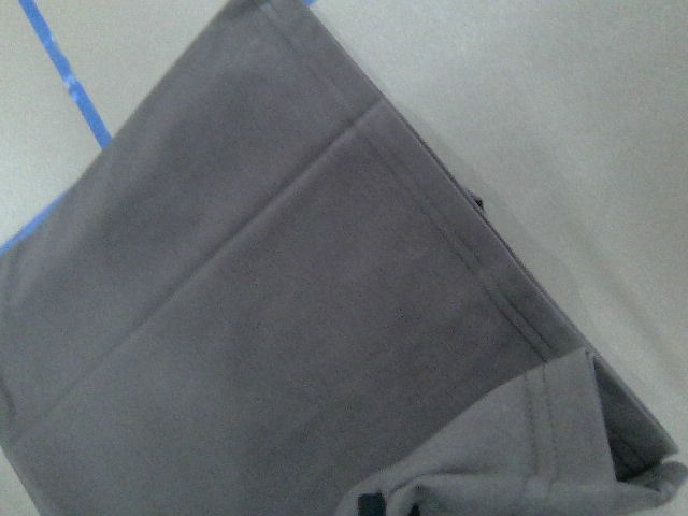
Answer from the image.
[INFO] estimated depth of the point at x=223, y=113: 0.276 metres
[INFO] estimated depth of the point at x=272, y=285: 0.273 metres
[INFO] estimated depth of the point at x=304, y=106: 0.263 metres
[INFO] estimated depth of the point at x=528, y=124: 0.248 metres
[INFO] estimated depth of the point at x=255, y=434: 0.277 metres
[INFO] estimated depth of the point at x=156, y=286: 0.295 metres
